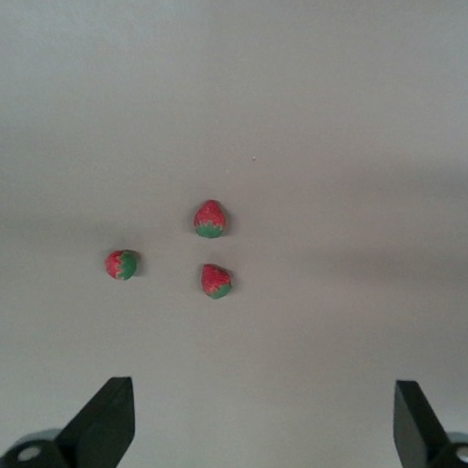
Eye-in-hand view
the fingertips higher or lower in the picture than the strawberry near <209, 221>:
lower
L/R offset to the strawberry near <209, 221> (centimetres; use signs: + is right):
-7.5
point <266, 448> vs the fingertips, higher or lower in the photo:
lower
